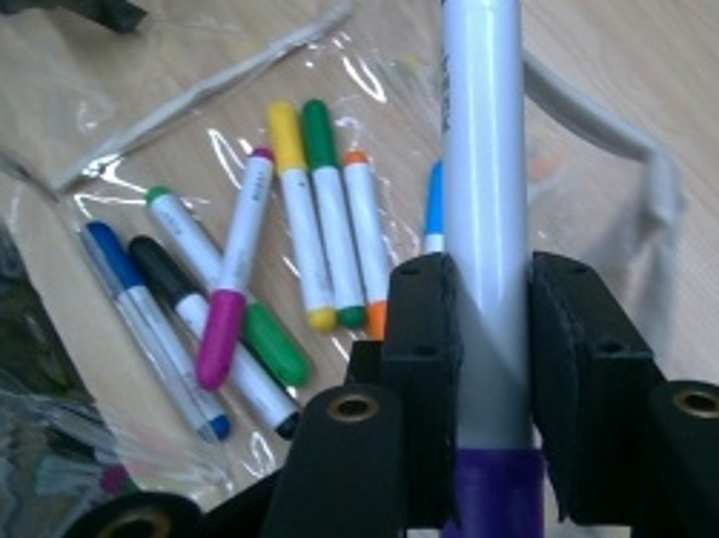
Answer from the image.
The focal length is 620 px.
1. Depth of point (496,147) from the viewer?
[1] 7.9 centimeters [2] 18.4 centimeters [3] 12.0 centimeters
[3]
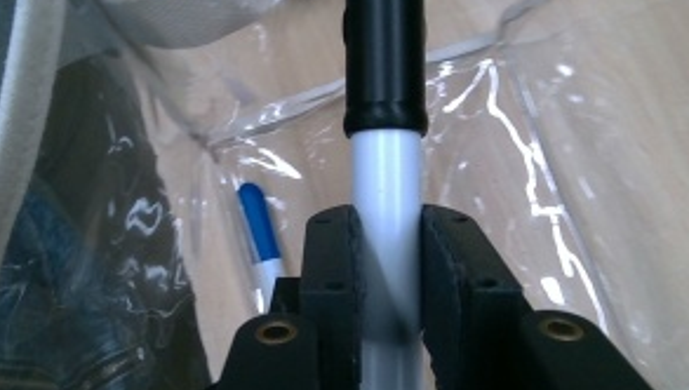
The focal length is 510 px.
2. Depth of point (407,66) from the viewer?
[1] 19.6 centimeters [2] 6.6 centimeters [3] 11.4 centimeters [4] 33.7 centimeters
[3]
